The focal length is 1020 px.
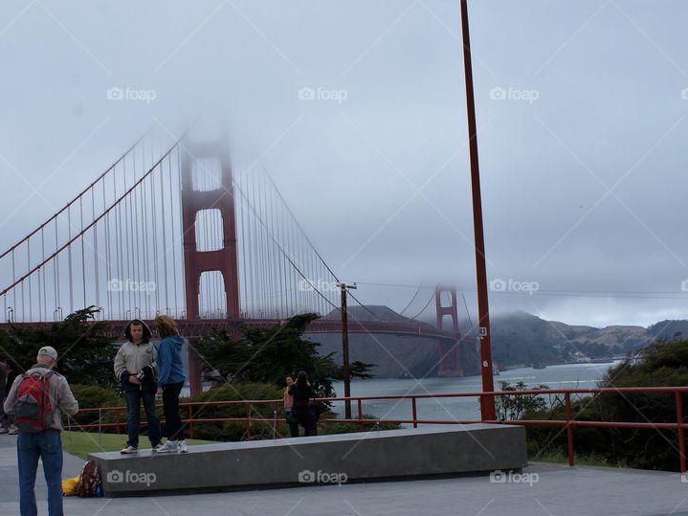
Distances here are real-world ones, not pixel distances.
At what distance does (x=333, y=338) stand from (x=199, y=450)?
2097 inches

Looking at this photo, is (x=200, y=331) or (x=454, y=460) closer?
(x=454, y=460)

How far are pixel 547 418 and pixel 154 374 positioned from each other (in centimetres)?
1080

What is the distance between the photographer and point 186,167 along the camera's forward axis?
61.6m

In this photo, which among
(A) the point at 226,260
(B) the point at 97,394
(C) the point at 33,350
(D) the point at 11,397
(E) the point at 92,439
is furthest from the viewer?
(A) the point at 226,260

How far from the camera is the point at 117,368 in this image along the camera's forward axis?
34.7ft

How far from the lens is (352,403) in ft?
207

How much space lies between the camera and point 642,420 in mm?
16860

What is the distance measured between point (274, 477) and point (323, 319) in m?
46.9

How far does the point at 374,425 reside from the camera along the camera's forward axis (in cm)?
2283

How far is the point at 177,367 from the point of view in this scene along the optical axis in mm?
10511

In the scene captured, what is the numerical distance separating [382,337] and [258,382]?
20.3m

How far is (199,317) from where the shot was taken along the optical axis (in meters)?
54.5

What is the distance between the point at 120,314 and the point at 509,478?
42.8m

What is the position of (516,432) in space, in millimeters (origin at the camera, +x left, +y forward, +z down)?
(-1996, 11884, 2021)

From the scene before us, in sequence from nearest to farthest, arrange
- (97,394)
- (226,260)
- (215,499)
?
(215,499) → (97,394) → (226,260)

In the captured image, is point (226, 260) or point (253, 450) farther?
point (226, 260)

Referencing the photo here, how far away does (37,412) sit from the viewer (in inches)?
320

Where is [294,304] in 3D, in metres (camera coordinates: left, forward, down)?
(2.99, 60.96, 2.82)

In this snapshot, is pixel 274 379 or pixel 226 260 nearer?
pixel 274 379

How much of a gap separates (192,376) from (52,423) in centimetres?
4350

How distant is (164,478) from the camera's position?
10327mm

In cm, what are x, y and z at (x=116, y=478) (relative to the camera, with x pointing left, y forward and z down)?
(228, 1011, 221)
